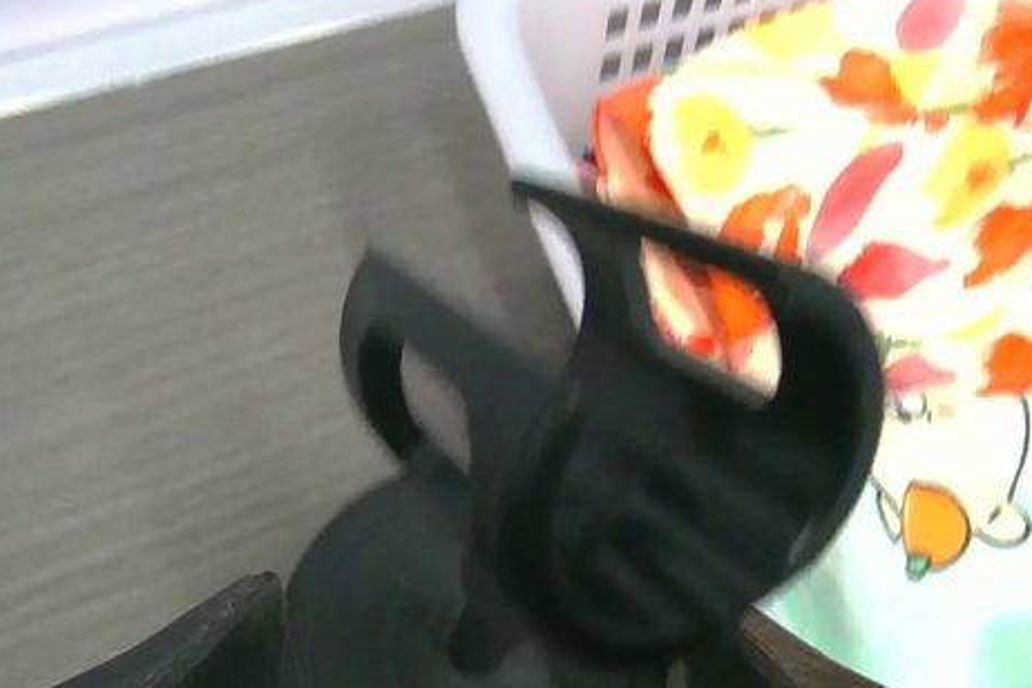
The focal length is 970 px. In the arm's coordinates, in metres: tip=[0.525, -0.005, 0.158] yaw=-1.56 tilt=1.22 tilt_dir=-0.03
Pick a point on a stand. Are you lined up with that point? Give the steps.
Stand: pixel (568, 579)
Spot straight below the gripper: (480, 607)
Error right in the image ≈ 0.004 m
Error up in the image ≈ -0.010 m (measured in the arm's xy plane; from this camera angle, the point appears above the landing spot)
Image right, in the arm's axes = (cos(yaw), sin(yaw)) = (cos(-1.56), sin(-1.56)) = (0.011, -1.000)
Image up, in the arm's axes = (-sin(yaw), cos(yaw)) = (1.000, 0.011)
Move = error right × image right + error up × image up = 0.004 × (0.011, -1.000) + (-0.010) × (1.000, 0.011) = (-0.010, -0.004) m
Goal = tip + move = (0.525, -0.005) + (-0.010, -0.004) = (0.515, -0.009) m
Length of the move = √((-0.010)² + (-0.004)²) = 0.011 m
Lined up (within 0.02 m)? 0.011 < 0.02, so yes
